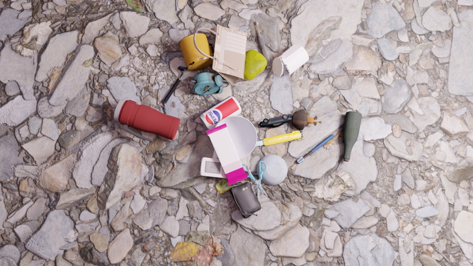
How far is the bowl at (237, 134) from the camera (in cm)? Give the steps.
Opposite edges: (225, 118), (251, 153)
Actual size across the view ≈ 14.4 cm
Apparent size = √((251 − 225)² + (153 − 118)²) = 44 px
Focal length ≈ 340 px
Distance = focal length × actual size / apparent size = 340 × 14.4 / 44 = 111.3 cm
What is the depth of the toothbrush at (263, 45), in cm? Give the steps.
Opposite edges: (254, 21), (270, 68)
Actual size across the view ≈ 17.8 cm
Apparent size = √((270 − 254)² + (68 − 21)²) = 50 px
Distance = focal length × actual size / apparent size = 340 × 17.8 / 50 = 121.0 cm
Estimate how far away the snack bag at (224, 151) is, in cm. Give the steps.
Opposite edges: (215, 127), (238, 181)
Actual size across the view ≈ 19.0 cm
Apparent size = √((238 − 215)² + (181 − 127)²) = 59 px
Distance = focal length × actual size / apparent size = 340 × 19.0 / 59 = 109.5 cm
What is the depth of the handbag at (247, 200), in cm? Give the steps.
Opposite edges: (241, 184), (256, 215)
Actual size across the view ≈ 11.5 cm
Apparent size = √((256 − 241)² + (215 − 184)²) = 34 px
Distance = focal length × actual size / apparent size = 340 × 11.5 / 34 = 115.0 cm
